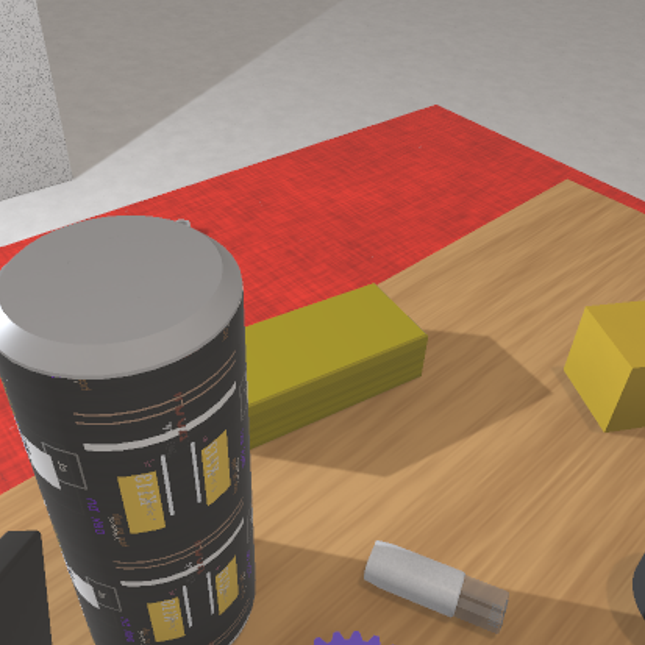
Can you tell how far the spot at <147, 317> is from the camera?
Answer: Around 135 millimetres
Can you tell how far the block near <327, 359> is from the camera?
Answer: Around 283 millimetres
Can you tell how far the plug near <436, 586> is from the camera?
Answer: Around 226 millimetres
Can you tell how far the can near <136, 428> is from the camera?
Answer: Around 140 millimetres
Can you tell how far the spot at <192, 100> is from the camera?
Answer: Around 2635 millimetres
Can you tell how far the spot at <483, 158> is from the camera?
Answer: Around 486 millimetres
